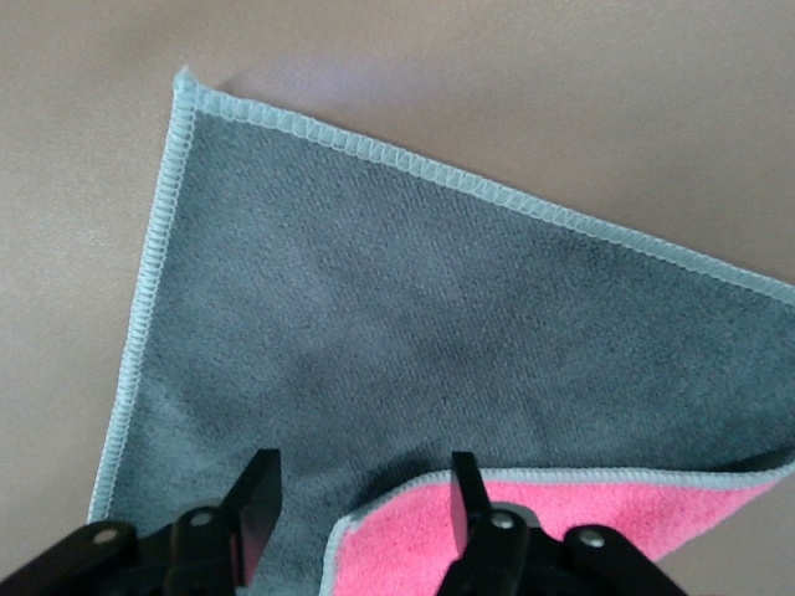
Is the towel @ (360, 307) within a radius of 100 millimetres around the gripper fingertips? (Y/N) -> Y
